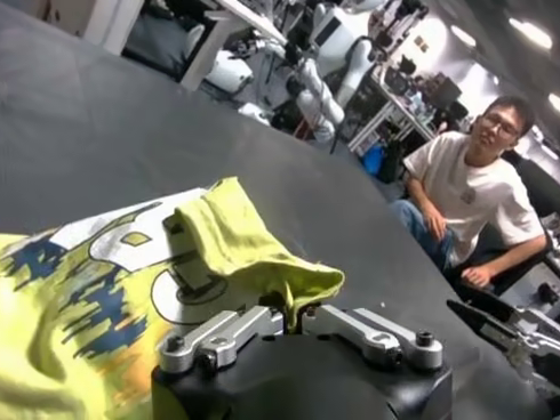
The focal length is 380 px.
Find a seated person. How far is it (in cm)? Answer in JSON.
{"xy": [468, 184], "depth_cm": 154.5}
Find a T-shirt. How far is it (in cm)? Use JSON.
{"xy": [34, 309], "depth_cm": 20.3}
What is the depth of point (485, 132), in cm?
144.6
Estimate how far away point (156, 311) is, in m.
0.245
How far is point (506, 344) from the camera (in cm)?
34.4
